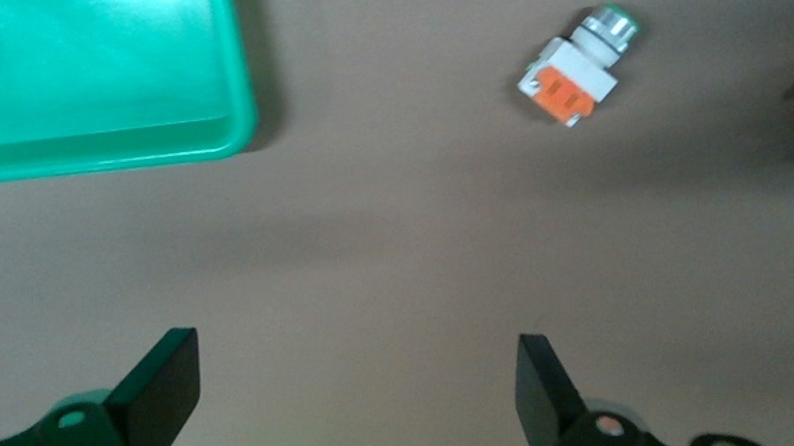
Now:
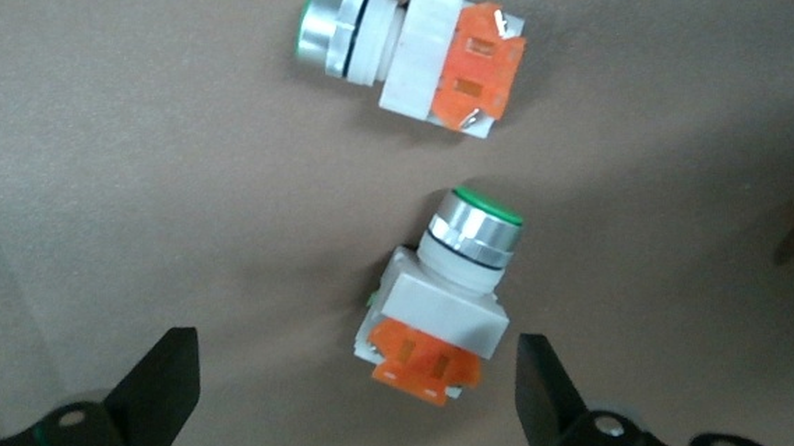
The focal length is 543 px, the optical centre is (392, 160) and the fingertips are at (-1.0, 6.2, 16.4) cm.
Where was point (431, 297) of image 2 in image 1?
[577, 59]
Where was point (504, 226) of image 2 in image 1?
[629, 27]
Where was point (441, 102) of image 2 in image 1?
out of view
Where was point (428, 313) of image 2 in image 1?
[573, 67]
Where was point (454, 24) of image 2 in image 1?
out of view
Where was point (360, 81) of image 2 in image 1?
out of view
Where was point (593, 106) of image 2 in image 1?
out of view
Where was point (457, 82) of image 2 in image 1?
out of view
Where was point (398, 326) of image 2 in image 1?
[554, 72]
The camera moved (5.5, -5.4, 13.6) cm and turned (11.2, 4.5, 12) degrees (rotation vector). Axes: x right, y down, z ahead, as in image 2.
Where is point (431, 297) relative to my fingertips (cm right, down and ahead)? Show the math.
Match in image 1: (577, 59)
Lens distortion: small
With the camera's turn undone = (577, 59) rotated by (-11.2, -4.5, -12) degrees = (514, 136)
Disparity in y = 136 − 297 = -161 px
Pixels from centre = 136 − 160 = -24 px
Depth = (focal length × move down − pixels from centre × move ahead) / disparity = (543 × (-5.4) − (-24) × 13.6) / (-161) = (-2932.2 − (-326.4)) / (-161) = -2605.8 / (-161) = 16.2 cm
Right of the camera = (x − centre x) × depth / focal length = (431 − 392) × 16.2 / 543 = 1.2 cm
Down from the camera = (y − centre y) × depth / focal length = (297 − 160) × 16.2 / 543 = 4.1 cm
From the fingertips = (right, down, depth) − fingertips = (1.2, 4.1, 16.2) − (-1.0, 6.2, 16.4) = (2.2, -2.1, -0.2) cm
Between the fingers? no
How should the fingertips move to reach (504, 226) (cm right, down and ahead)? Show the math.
Match in image 1: (629, 27)
Lens distortion: small
With the camera's turn undone = (629, 27) rotated by (-11.2, -4.5, -12) degrees = (553, 98)
Disparity in y = 98 − 226 = -128 px
Pixels from centre = 98 − 160 = -62 px
Depth = (focal length × move down − pixels from centre × move ahead) / disparity = (543 × (-5.4) − (-62) × 13.6) / (-128) = (-2932.2 − (-843.2)) / (-128) = -2089 / (-128) = 16.3 cm
Right of the camera = (x − centre x) × depth / focal length = (504 − 392) × 16.3 / 543 = 3.4 cm
Down from the camera = (y − centre y) × depth / focal length = (226 − 160) × 16.3 / 543 = 2.0 cm
From the fingertips = (right, down, depth) − fingertips = (3.4, 2.0, 16.3) − (-1.0, 6.2, 16.4) = (4.4, -4.2, -0.1) cm
Between the fingers? no
